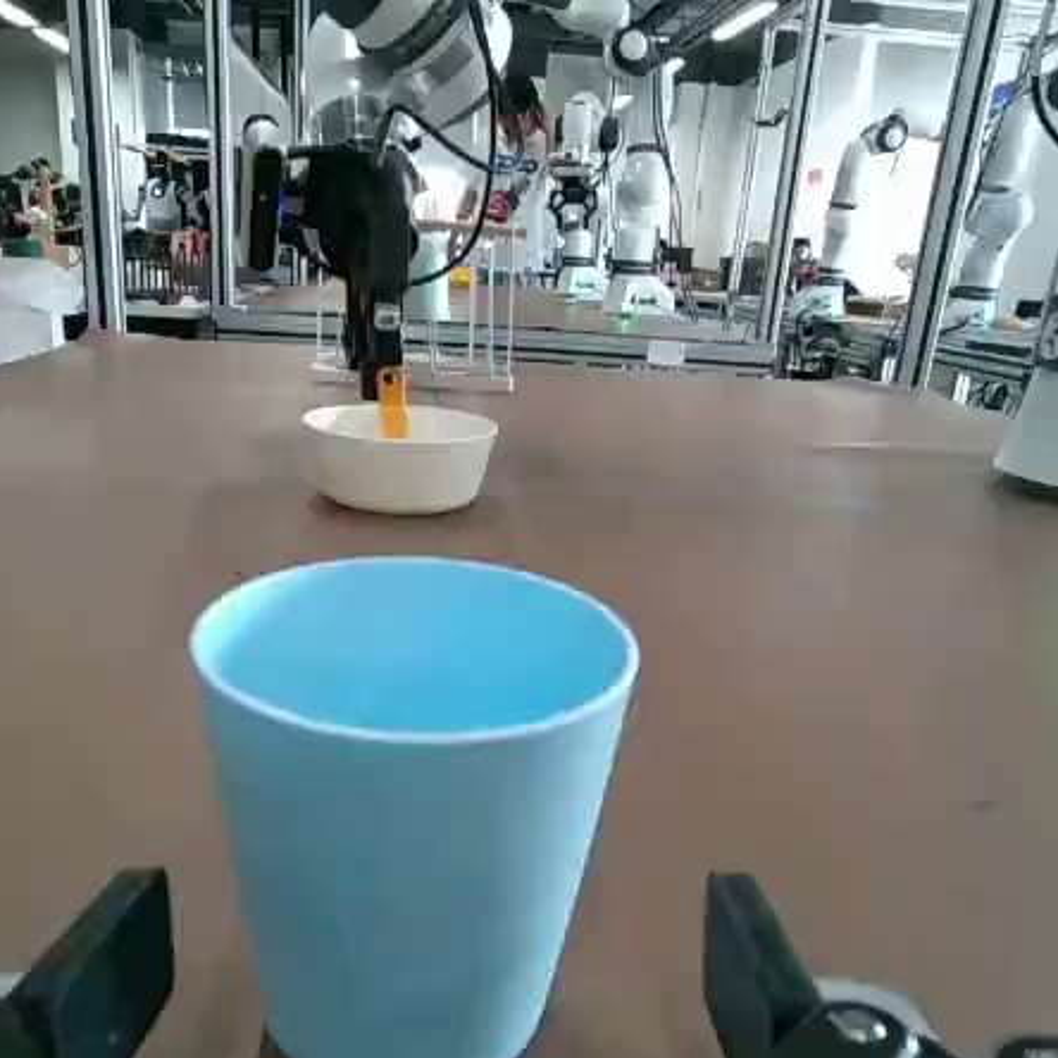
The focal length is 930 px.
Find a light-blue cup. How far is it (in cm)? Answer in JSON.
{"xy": [418, 716], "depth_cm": 19.9}
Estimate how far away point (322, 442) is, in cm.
52.7
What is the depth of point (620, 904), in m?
0.23
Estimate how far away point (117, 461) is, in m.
0.62
